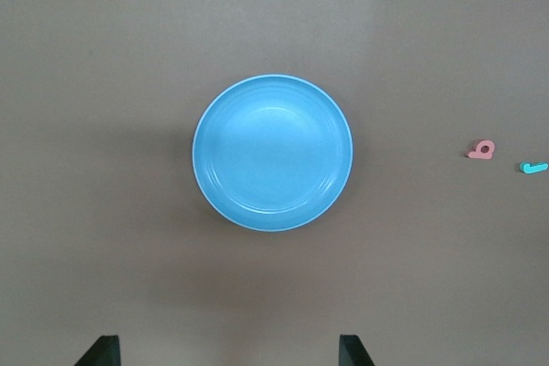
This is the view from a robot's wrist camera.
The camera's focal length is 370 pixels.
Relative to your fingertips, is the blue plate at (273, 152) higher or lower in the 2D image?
higher
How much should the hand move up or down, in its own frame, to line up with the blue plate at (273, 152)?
0.098 metres up
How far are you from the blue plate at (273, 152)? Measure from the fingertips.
0.338 metres
